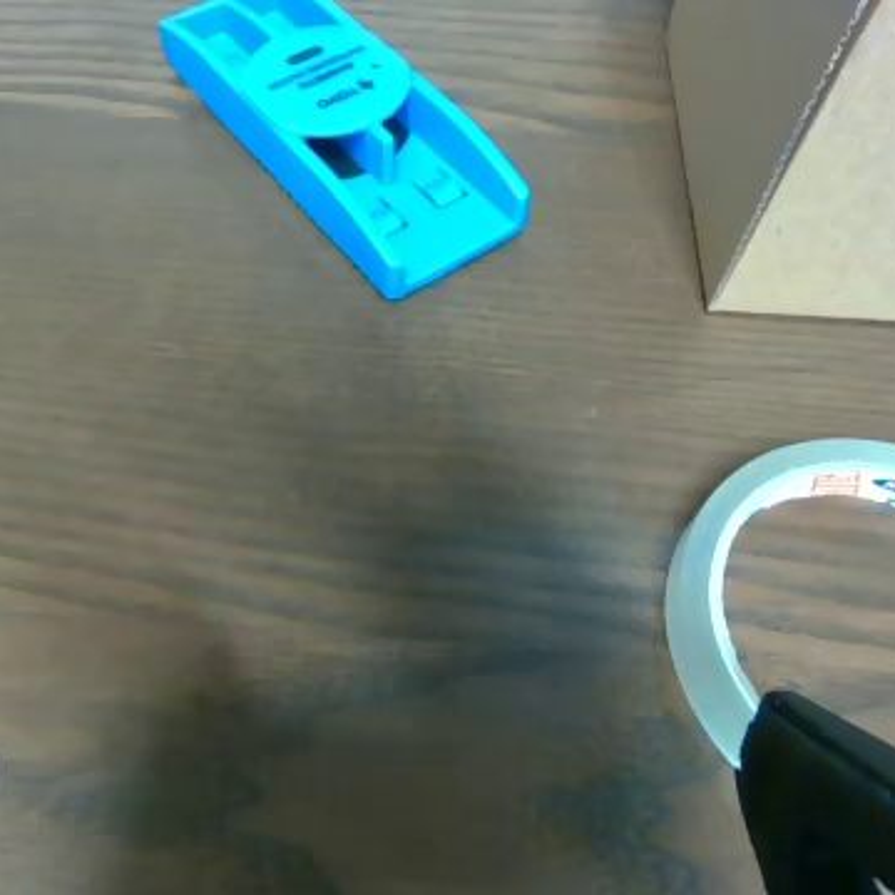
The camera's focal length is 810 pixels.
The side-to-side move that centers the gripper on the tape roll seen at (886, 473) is 12.8 centimetres right.
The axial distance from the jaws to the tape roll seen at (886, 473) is 10.2 centimetres.
